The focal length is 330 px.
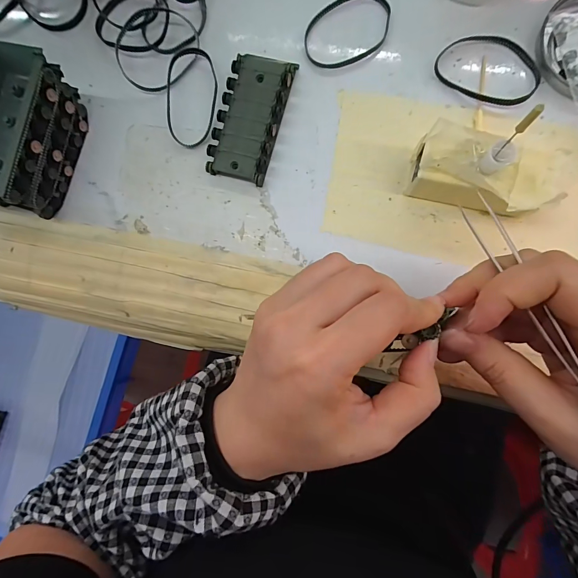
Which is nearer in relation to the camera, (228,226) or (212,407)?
(212,407)

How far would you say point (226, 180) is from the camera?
249mm

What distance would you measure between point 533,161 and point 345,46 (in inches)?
6.14

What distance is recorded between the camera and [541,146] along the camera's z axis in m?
0.20

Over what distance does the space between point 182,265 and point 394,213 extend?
158mm

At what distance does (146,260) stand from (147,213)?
0.04 metres

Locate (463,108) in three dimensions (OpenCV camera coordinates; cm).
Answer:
(12.4, -12.8, 23.4)

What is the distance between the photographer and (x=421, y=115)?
0.24 m

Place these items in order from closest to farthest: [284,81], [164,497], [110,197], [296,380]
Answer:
[296,380] → [164,497] → [284,81] → [110,197]

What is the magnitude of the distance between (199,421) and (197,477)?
28mm

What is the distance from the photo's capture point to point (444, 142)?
0.647 ft

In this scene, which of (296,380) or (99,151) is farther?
(99,151)

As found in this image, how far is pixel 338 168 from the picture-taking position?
24.0 centimetres

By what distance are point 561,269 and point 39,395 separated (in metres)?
0.70

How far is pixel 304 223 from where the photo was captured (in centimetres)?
24.0

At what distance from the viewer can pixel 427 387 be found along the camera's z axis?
149 mm

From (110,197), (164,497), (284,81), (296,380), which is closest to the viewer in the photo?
(296,380)

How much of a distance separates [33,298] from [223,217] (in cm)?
16.2

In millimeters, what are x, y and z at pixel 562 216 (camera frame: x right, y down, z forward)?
(185, -49, 222)

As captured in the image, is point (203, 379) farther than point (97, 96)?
No

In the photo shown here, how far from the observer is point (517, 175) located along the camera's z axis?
0.20 m

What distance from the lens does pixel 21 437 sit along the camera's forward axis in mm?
561

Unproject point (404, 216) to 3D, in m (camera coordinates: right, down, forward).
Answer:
(0.082, -0.051, 0.234)
